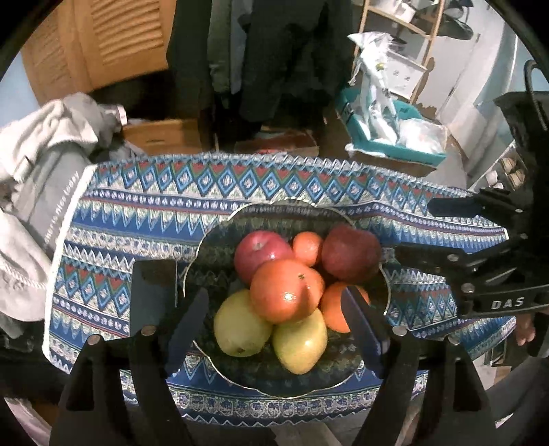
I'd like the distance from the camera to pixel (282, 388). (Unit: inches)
7.9

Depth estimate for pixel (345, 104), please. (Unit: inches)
19.5

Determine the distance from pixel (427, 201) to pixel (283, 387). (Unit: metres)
0.429

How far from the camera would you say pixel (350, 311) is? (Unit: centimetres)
9.9

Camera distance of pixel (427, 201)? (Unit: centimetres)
35.5

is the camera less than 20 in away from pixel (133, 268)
Yes

